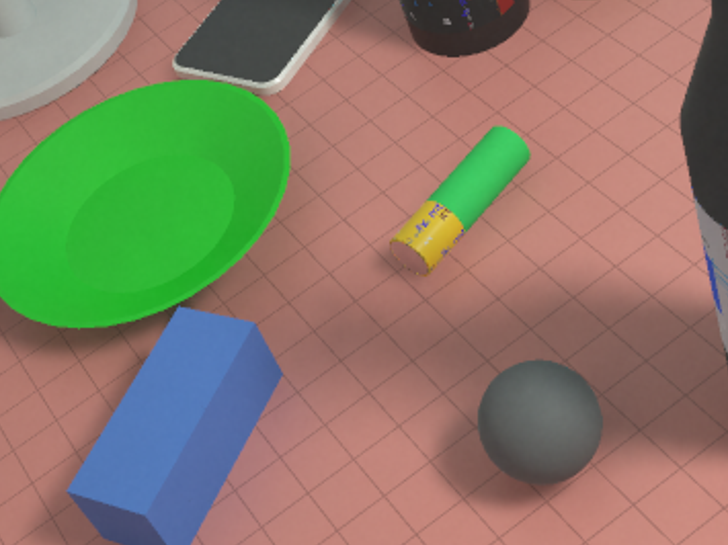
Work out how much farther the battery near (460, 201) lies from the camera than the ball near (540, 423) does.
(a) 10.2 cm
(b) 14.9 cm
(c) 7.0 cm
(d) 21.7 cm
a
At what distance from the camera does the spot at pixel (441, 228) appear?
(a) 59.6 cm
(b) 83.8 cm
a
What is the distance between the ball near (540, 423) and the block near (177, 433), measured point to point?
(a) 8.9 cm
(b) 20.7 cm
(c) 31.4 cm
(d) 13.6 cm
d
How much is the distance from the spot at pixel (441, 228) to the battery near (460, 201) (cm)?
1.4 cm
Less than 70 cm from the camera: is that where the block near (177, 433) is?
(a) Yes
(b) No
a
